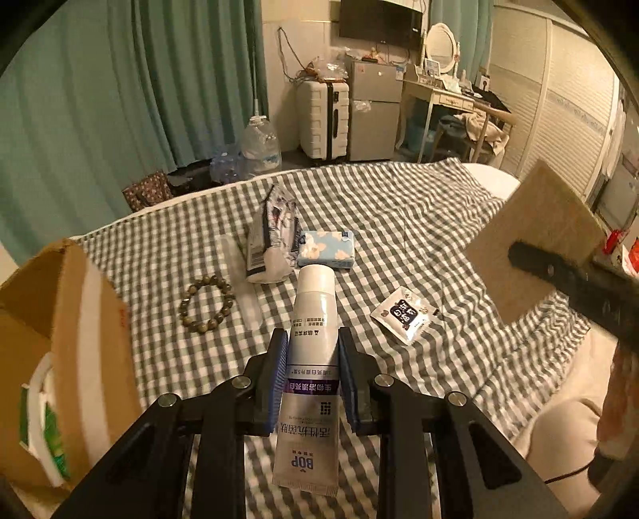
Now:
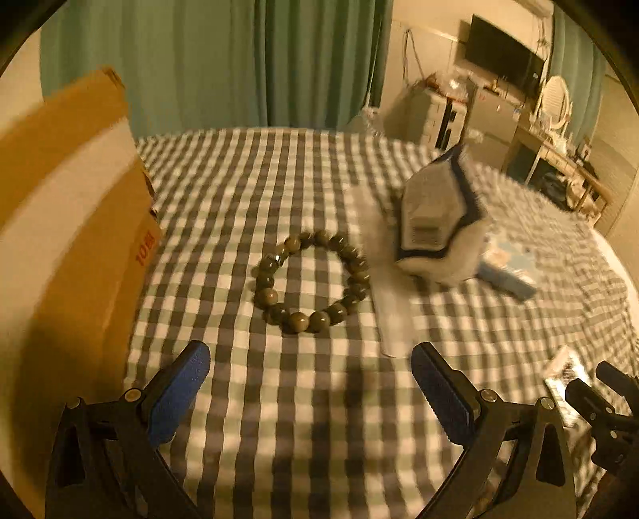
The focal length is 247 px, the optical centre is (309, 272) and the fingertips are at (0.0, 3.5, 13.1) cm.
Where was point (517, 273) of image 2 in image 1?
[332, 256]
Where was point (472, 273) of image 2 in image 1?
[291, 270]
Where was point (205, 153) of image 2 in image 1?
[130, 240]
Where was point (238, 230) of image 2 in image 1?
[165, 290]
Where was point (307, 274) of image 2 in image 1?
[203, 302]
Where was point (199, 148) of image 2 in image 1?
[125, 237]
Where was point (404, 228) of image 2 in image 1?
[248, 256]
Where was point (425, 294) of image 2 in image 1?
[267, 291]
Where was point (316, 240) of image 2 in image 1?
[203, 282]
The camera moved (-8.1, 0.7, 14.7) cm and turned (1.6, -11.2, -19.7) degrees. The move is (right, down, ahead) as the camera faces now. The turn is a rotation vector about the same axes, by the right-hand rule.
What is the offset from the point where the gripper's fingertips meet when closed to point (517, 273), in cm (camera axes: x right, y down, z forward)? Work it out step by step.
In image 1: (332, 256)
Lens distortion: too large to triangulate
Depth by eye: about 14.9 cm
Right of the camera: about 17.2 cm
Down from the camera: about 0.1 cm
Offset = (right, down, depth) - fingertips = (17.2, 0.1, 14.9) - (0.0, 3.5, 13.1) = (17.2, -3.4, 1.8) cm
Would the fingertips close on that exact spot? no
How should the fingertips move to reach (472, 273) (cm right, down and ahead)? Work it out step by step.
In image 1: (291, 270)
Lens distortion: too large to triangulate
Depth by eye: about 13.9 cm
Right of the camera: about 11.0 cm
Down from the camera: about 0.0 cm
Offset = (right, down, depth) - fingertips = (11.0, 0.0, 13.9) - (0.0, 3.5, 13.1) = (11.0, -3.5, 0.8) cm
Would the fingertips close on that exact spot? no
